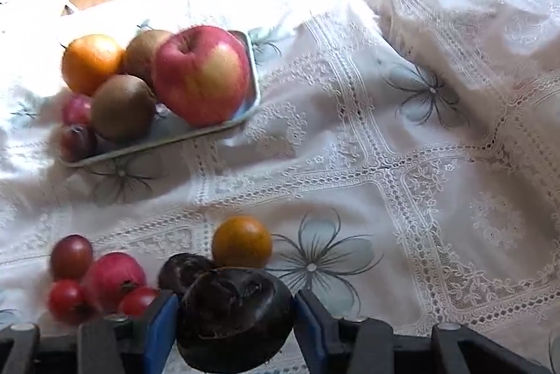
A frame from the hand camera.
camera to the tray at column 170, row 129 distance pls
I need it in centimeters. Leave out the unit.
35.3

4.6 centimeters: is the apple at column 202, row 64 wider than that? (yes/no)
Yes.

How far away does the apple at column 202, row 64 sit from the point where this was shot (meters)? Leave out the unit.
0.293

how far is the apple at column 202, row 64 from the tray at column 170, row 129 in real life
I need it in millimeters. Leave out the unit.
77

